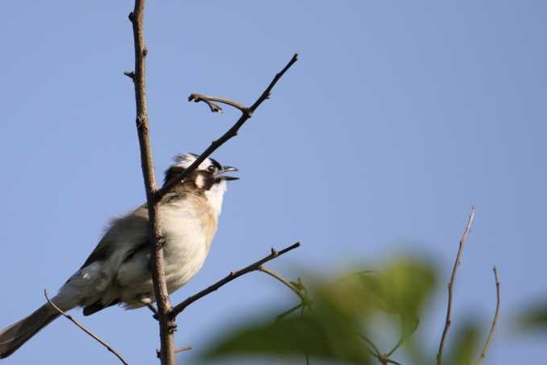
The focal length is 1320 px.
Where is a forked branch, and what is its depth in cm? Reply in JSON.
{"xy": [229, 133], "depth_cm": 76.9}
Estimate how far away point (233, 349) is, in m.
0.383
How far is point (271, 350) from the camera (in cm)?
38.8
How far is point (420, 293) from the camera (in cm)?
40.2
